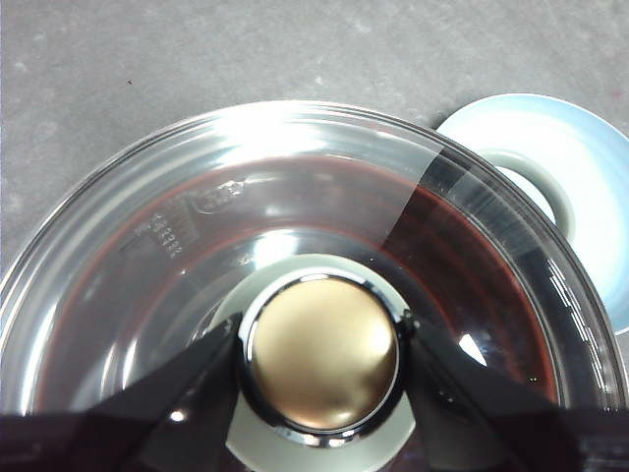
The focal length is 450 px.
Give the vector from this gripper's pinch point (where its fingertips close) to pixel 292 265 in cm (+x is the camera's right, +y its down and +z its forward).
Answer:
(-0.9, -1.8, 0.1)

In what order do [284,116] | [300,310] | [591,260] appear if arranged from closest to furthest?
[300,310] < [284,116] < [591,260]

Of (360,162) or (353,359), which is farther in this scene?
(360,162)

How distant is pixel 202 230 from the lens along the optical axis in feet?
0.713

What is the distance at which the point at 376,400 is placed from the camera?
0.360 feet

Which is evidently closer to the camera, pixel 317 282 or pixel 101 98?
pixel 317 282

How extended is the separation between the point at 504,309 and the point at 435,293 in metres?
0.032

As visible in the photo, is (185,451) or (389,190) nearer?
(185,451)

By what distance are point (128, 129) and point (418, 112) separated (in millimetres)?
243

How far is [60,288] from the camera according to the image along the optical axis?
0.602 feet

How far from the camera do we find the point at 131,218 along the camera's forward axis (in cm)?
19.7

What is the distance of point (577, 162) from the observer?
1.249 ft

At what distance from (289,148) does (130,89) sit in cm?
23.1

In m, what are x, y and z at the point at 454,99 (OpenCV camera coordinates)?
(0.118, -0.122, 0.400)

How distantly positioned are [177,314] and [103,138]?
0.677ft

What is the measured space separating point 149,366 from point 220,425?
0.110 meters

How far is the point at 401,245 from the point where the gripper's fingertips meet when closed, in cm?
10.5

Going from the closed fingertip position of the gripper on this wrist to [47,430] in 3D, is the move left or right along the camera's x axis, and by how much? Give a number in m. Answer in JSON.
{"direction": "left", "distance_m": 0.034}

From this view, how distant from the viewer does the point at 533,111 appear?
38.5 centimetres

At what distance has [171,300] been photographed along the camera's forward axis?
0.715 ft

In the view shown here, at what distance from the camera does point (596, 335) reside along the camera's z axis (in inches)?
7.35

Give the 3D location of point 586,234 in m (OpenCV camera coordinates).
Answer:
(0.211, -0.002, 0.358)

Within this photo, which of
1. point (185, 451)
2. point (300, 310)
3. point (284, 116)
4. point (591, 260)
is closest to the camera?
point (185, 451)

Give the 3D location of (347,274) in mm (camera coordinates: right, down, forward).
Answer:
(7, 10, 117)

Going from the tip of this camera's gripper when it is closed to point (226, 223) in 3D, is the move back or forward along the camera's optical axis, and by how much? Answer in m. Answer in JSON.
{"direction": "forward", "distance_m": 0.088}

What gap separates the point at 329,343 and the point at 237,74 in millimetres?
334

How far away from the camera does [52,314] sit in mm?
182
